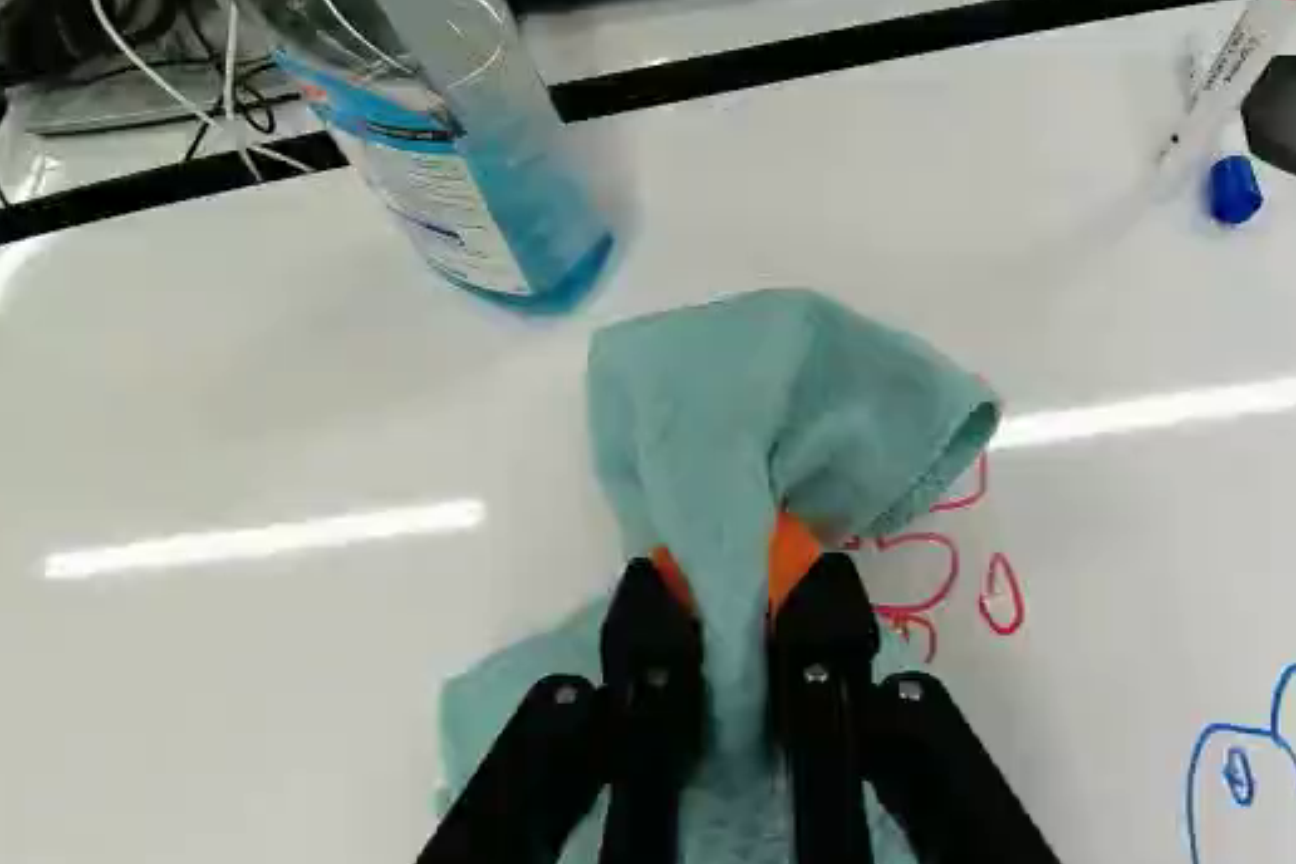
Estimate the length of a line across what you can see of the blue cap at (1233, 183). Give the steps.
Real span ≈ 3.3 cm
Endpoints: (1233, 154), (1233, 227)
Apparent span = 227 - 154 = 73 px
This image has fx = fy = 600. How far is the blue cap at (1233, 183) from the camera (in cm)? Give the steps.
Depth = focal length * real span / apparent span = 600 * 3.3 / 73 = 27.1 cm
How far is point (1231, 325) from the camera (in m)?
0.25
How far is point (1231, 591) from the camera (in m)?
0.21
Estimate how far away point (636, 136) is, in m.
0.33
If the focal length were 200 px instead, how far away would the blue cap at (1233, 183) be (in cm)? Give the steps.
Depth = focal length * real span / apparent span = 200 * 3.3 / 73 = 9.0 cm
